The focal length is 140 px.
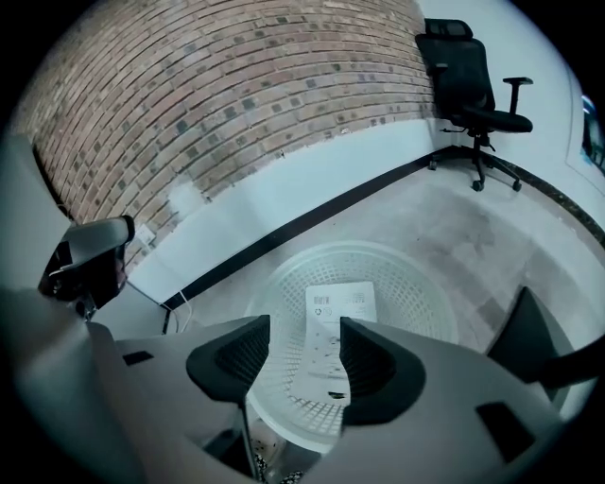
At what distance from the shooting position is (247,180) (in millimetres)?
544

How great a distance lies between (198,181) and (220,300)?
54.5cm

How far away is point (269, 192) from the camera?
23.26 inches

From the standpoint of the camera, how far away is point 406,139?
0.639 metres

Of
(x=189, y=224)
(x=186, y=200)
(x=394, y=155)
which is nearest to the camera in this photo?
(x=186, y=200)

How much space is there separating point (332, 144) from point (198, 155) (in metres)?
0.569

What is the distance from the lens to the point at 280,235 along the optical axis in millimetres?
699

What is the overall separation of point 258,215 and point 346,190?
17.84 inches

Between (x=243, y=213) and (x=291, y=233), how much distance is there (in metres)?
0.252

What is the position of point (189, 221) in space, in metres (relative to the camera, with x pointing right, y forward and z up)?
(-0.505, 0.535, 0.117)

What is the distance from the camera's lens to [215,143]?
42.1 cm

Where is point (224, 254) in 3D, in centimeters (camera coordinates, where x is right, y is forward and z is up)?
(-38.2, 64.7, -3.4)

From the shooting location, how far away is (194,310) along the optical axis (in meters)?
0.629

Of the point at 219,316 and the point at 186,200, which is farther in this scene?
the point at 219,316

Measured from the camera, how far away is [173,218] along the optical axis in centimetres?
50.2

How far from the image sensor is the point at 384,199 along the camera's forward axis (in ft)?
2.223

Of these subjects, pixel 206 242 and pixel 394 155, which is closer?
pixel 206 242
